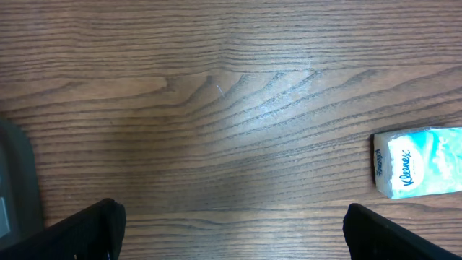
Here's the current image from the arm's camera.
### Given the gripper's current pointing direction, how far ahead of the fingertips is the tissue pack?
3.5 inches

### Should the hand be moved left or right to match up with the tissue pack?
Right

